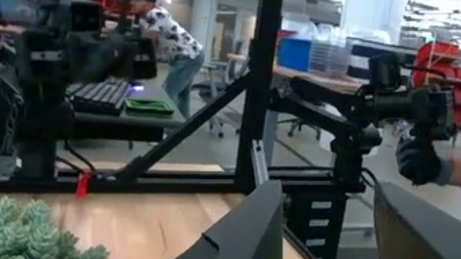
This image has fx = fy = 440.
Prompt: How should I move, left or right, to get my gripper in line with the plant at (11, 252)? Reply in plain English.
Response: To grasp the plant at (11, 252), the jaws have to slide left.

Prompt: Compute the distance along the gripper's forward axis from the finger tips to the plant at (11, 252). Roughly is fine. Reply in plain English.
Response: The remaining forward travel before the fingers are even with the plant at (11, 252) is 15 centimetres.

Prompt: My hand camera: how far up or down to the plant at (11, 252) from my aim? Roughly is fine. Reply in plain English.
Response: The end-effector-frame vertical offset from the gripper line to the plant at (11, 252) comes out to 12 centimetres down.

